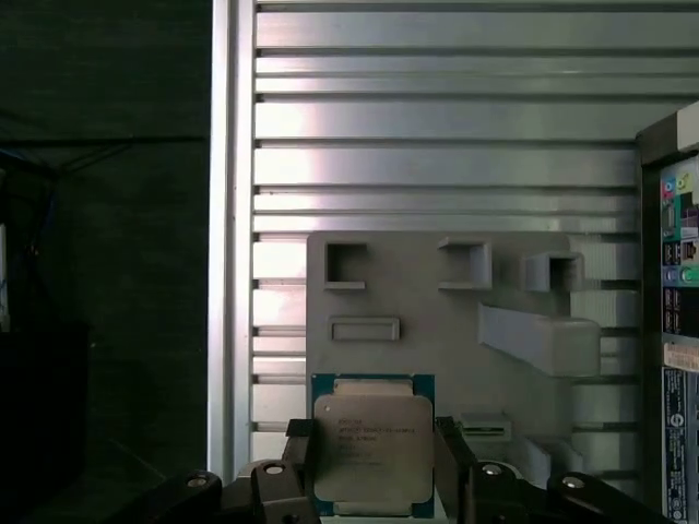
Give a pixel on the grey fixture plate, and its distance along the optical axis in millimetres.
(437, 326), 356 millimetres
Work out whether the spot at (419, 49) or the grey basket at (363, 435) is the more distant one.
No grey basket in view, so I can't say.
